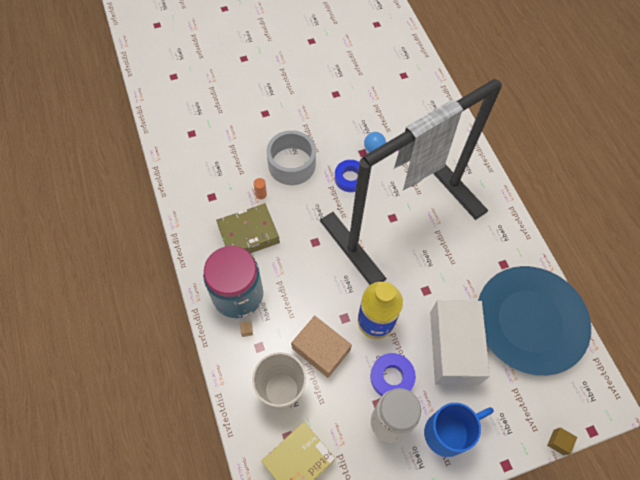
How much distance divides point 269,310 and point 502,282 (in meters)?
0.403

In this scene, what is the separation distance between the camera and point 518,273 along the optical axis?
3.353 feet

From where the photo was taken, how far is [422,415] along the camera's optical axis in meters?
0.931

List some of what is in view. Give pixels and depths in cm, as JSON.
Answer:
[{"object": "bottle", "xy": [379, 310], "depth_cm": 88.5}, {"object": "box", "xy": [459, 343], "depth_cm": 91.7}]

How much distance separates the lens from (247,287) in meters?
0.900

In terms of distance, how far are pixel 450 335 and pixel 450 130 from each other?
0.316 metres

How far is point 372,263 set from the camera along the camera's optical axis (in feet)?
3.374

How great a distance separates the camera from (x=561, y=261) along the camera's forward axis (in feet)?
6.547

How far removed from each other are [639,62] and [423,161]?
1974mm

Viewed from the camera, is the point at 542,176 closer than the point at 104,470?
No

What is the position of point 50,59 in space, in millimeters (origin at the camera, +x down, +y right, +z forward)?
(-716, -1069, 2339)

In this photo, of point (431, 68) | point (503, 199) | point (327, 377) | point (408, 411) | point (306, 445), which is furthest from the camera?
point (431, 68)

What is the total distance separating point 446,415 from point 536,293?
0.269 meters

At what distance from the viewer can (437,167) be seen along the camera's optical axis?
3.059 feet

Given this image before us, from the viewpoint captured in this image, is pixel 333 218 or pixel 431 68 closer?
pixel 333 218

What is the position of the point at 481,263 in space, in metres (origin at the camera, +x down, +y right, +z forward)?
(0.042, 0.286, 1.045)

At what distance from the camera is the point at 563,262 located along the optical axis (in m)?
1.994

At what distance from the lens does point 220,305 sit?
942 millimetres
